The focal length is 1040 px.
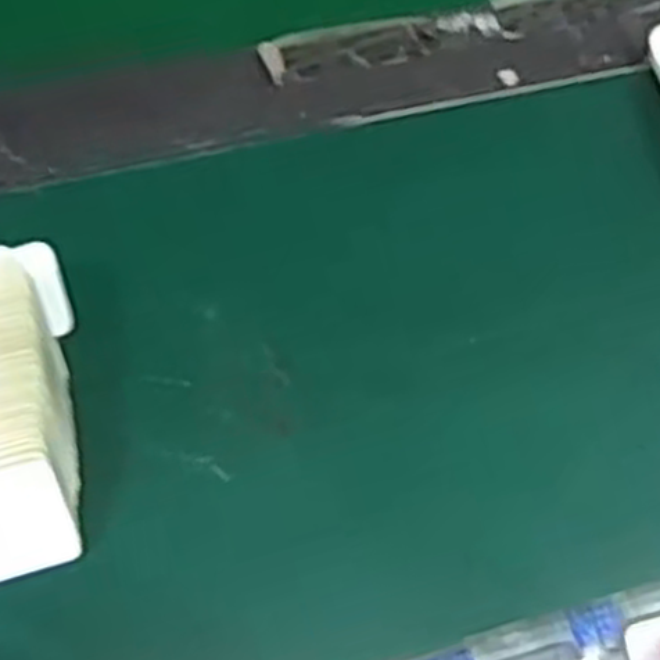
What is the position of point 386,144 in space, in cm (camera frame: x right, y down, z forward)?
(2.2, -6.8, 40.6)

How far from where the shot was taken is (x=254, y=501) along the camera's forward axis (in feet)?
1.16

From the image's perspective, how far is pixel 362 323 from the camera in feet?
1.22

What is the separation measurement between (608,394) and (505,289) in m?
0.05

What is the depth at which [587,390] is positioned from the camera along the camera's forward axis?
35.7 centimetres

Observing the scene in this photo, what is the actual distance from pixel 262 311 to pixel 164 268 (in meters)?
0.04

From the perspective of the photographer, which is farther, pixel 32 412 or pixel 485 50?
pixel 485 50

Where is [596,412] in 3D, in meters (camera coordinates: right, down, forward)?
(0.093, 0.028, 0.354)

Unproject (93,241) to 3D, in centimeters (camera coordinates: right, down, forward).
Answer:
(-8.3, -3.0, 39.8)

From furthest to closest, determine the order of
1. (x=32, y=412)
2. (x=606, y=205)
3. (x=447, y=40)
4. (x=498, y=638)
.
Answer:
(x=447, y=40) > (x=606, y=205) > (x=32, y=412) > (x=498, y=638)

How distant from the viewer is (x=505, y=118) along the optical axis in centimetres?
41.0

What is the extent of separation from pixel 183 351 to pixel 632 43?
212 millimetres

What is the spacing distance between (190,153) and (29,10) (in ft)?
0.53

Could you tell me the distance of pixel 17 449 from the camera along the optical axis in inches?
13.70

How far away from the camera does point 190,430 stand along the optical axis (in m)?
0.36

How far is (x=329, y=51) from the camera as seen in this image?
42.7 cm

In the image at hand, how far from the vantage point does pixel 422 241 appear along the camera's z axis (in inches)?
15.17

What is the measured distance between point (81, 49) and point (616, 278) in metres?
0.30

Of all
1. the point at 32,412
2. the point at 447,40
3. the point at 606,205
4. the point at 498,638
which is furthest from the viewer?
the point at 447,40

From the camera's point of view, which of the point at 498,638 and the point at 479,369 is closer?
the point at 498,638

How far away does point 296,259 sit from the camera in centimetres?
38.6

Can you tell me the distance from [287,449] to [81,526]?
0.07 m

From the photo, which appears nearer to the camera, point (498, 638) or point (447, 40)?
point (498, 638)
